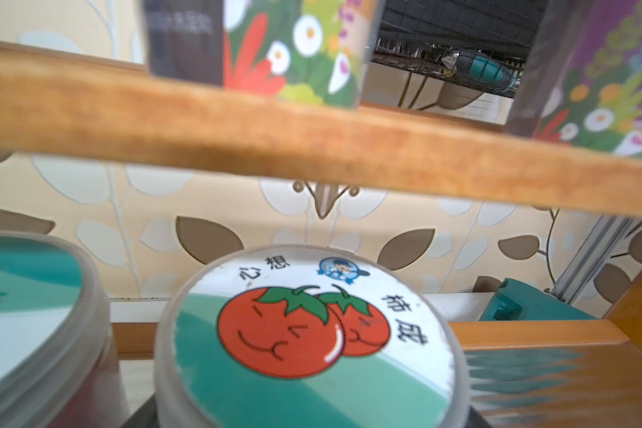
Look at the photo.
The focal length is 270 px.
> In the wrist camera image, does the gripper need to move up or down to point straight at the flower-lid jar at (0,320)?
Move the hand up.
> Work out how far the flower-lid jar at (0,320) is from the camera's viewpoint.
Somewhere near 6.3 cm.
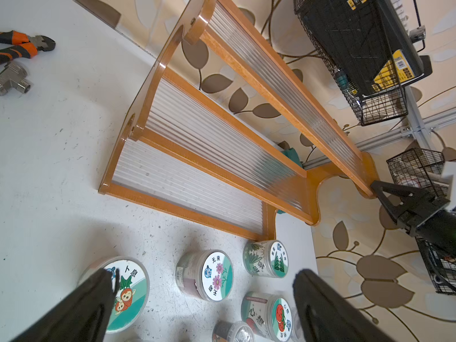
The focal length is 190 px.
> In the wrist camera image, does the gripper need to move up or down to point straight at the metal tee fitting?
Move the hand up.
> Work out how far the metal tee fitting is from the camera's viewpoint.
Somewhere near 30.0 cm.
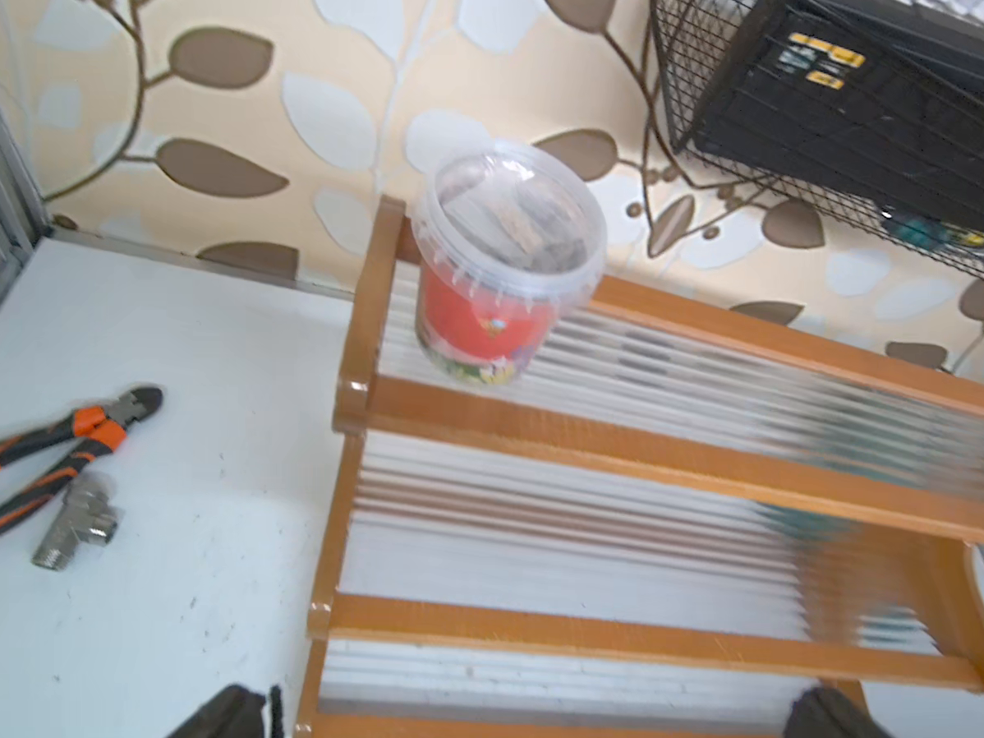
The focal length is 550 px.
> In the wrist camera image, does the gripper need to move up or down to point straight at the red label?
Move the hand up.
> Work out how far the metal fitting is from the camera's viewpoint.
Somewhere near 39.1 cm.
